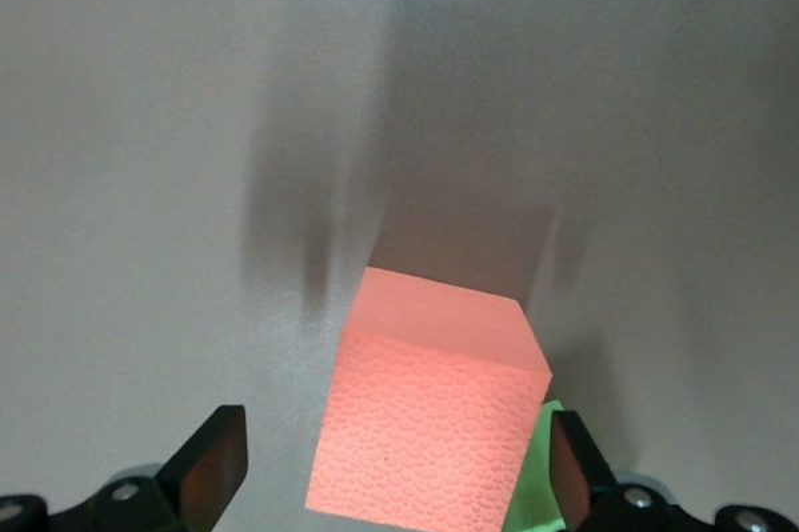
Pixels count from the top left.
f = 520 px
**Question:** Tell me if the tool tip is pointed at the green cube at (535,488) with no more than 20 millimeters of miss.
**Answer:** no

